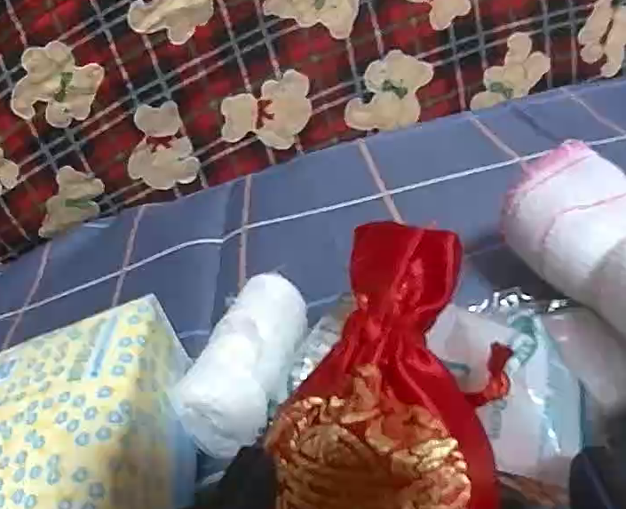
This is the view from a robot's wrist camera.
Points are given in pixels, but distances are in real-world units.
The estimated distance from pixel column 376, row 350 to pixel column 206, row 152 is 32.7 centimeters.
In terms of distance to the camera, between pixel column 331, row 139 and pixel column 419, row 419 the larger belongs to pixel column 331, row 139.
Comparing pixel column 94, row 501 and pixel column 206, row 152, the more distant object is pixel column 206, row 152.
